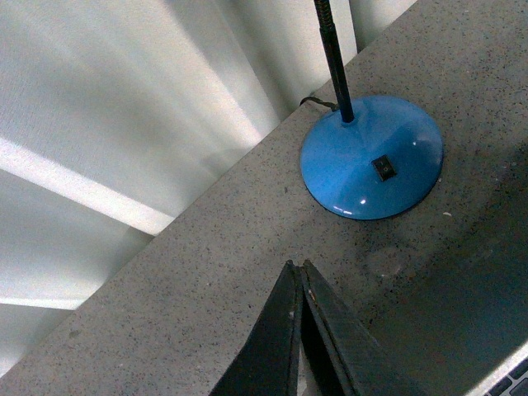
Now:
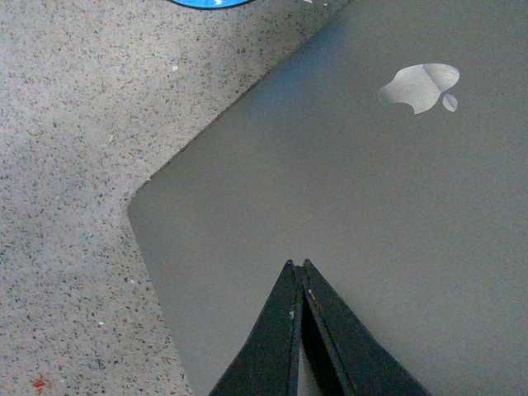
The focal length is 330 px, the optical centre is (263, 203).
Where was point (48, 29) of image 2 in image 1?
[244, 230]
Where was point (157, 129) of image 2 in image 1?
hidden
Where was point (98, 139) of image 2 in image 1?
hidden
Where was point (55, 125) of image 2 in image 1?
[250, 306]
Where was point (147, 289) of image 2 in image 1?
out of view
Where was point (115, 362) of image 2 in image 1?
out of view
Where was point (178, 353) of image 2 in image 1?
out of view
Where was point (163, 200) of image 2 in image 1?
hidden
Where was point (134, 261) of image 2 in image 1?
out of view
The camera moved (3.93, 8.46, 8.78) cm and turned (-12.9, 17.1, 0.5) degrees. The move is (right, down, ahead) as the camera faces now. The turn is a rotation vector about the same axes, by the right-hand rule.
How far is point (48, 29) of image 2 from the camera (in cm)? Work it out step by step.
Match in image 1: (244, 230)
Lens distortion: small
Without the rotation = (244, 230) rotated by (12.9, -17.1, -0.5) degrees = (139, 155)
Shift in y = 155 − 29 = 126 px
Pixels from centre = 155 − 203 = -48 px
Depth = (focal length × move down − pixels from centre × move ahead) / shift = (330 × 8.46 − (-48) × 8.78) / 126 = (2791.8 − (-421.44)) / 126 = 3213.24 / 126 = 25.5 cm
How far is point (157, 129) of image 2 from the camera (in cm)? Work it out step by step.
Match in image 1: hidden, so can't triangulate
Depth by eye ≈ 22.7 cm
